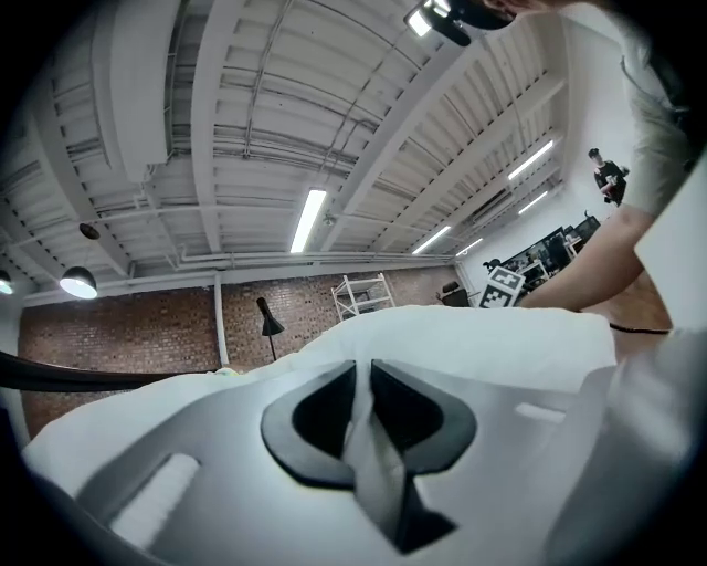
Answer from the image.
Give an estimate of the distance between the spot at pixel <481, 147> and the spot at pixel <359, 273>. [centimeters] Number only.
350.9
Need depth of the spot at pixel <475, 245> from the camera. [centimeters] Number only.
497.7
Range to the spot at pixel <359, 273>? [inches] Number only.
158.8
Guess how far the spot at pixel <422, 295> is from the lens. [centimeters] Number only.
482.6
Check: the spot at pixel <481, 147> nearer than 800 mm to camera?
no
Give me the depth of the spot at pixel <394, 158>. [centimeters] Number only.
209.4
